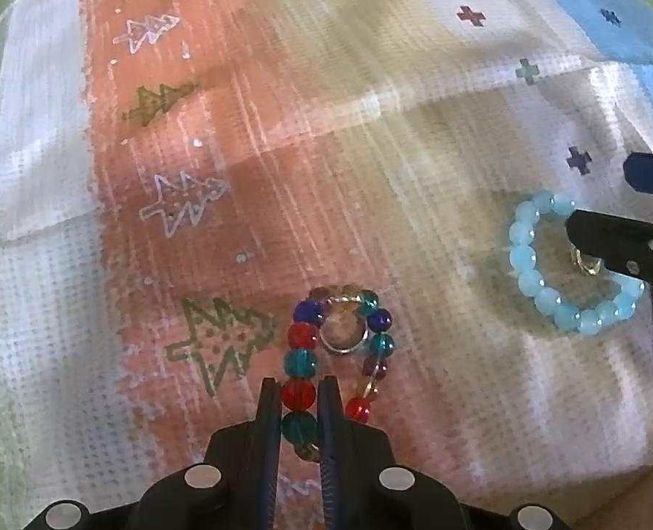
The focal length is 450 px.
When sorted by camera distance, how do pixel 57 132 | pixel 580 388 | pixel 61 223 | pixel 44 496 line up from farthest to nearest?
pixel 57 132 → pixel 61 223 → pixel 580 388 → pixel 44 496

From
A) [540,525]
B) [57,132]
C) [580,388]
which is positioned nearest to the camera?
[540,525]

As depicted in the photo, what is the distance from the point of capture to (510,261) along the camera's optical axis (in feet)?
0.575

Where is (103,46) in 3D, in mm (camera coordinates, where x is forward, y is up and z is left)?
(227, 136, 134)

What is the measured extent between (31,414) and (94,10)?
258 mm

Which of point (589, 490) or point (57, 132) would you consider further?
point (57, 132)

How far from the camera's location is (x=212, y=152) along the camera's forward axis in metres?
0.197

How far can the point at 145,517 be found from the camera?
6.3 centimetres

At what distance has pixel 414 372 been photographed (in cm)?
16.2

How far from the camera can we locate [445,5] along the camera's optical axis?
0.238m

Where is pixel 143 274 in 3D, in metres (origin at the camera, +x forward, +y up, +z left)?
(0.173, -0.003, 0.075)

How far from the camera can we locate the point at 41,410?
0.481 feet

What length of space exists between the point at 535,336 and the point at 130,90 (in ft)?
0.757

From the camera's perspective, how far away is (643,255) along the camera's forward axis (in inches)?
4.43

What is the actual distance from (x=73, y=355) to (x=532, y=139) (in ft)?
0.755

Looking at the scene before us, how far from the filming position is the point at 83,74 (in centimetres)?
21.8

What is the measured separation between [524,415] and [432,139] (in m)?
0.127

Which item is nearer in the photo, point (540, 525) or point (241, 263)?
point (540, 525)

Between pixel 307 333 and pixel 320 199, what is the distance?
5.9cm

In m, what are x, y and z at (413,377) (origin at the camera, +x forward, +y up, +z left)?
(0.162, -0.041, -0.033)

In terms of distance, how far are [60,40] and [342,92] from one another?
0.194 meters

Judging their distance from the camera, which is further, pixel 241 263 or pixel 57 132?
pixel 57 132

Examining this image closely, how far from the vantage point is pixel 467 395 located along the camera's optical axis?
159 mm
